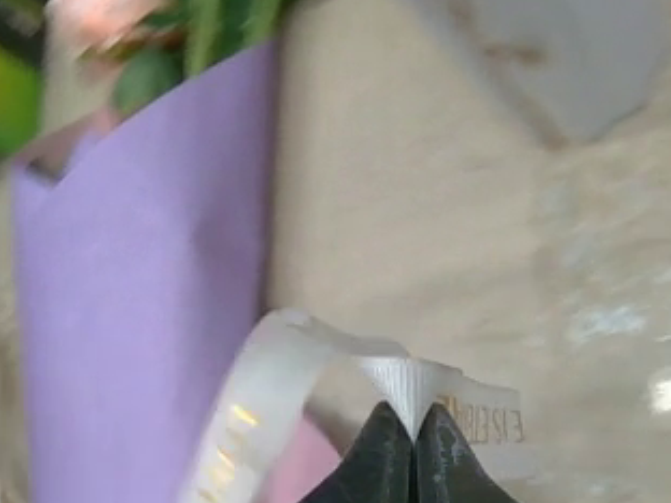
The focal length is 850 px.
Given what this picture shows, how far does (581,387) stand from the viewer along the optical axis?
332 millimetres

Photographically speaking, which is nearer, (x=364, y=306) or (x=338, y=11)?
(x=364, y=306)

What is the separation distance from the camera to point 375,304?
15.40 inches

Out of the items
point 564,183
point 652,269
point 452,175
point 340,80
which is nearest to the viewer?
point 652,269

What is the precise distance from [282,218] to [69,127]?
136mm

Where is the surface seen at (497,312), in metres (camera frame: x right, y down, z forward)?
(0.070, 0.026, 0.359)

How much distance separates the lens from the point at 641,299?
1.080ft

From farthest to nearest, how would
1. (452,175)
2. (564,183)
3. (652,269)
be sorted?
1. (452,175)
2. (564,183)
3. (652,269)

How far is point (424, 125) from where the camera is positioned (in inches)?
15.85

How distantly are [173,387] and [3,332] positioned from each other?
0.616 ft

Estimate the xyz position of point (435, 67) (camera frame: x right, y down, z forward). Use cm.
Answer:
(4.8, -8.7, 40.8)

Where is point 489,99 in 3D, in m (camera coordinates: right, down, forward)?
(0.071, -0.069, 0.389)

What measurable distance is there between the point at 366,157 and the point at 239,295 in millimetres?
91

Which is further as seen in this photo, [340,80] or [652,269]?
[340,80]

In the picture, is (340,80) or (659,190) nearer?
(659,190)

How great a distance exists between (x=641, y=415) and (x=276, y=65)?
0.853 feet

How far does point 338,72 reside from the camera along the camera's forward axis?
43.6 cm

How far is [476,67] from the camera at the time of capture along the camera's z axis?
0.290 metres

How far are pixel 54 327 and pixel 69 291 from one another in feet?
0.062

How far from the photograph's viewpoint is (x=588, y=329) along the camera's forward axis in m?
0.337

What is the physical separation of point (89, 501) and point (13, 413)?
0.453ft

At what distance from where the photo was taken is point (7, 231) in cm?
53.4

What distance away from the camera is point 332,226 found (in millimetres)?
414
